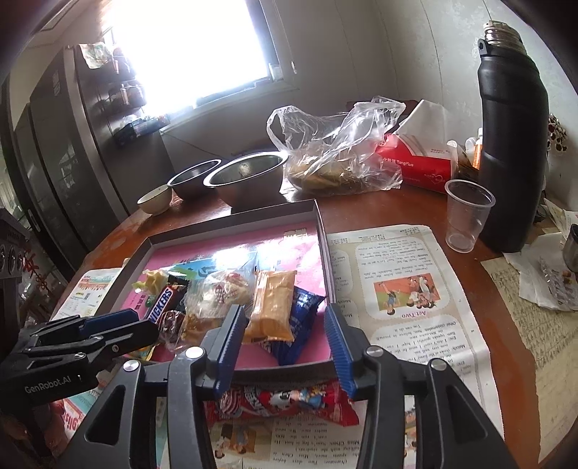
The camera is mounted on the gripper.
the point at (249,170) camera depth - 46.8cm.
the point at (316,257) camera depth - 25.3cm.
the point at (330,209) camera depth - 35.0cm.
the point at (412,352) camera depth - 14.9cm.
